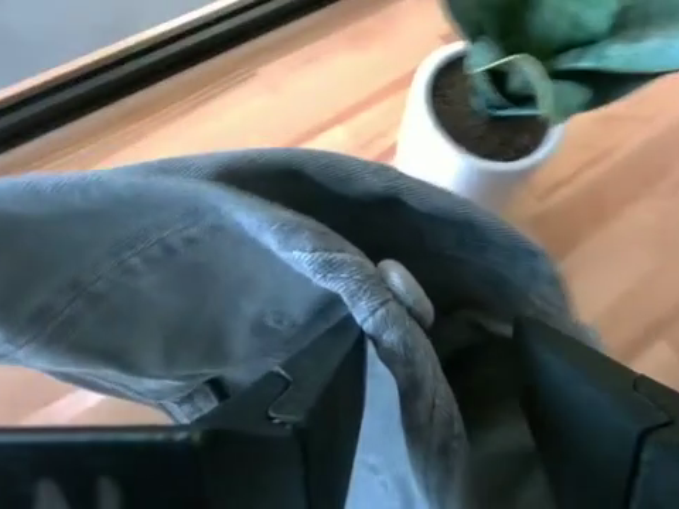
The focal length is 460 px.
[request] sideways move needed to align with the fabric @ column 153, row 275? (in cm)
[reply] My estimate is 7.8 cm to the left.
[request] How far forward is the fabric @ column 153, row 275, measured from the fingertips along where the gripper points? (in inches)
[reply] About 0.6 in, forward only.
